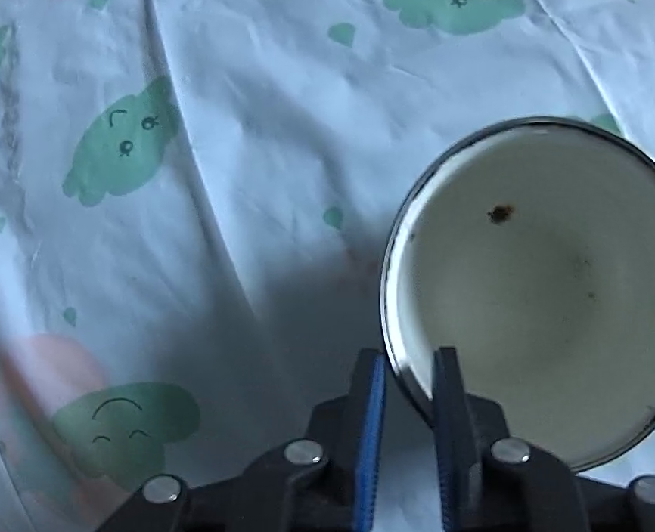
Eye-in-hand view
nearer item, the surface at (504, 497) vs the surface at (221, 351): surface at (504, 497)
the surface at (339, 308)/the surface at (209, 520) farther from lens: surface at (339, 308)
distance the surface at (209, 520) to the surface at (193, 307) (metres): 0.111
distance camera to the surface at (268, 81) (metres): 0.181
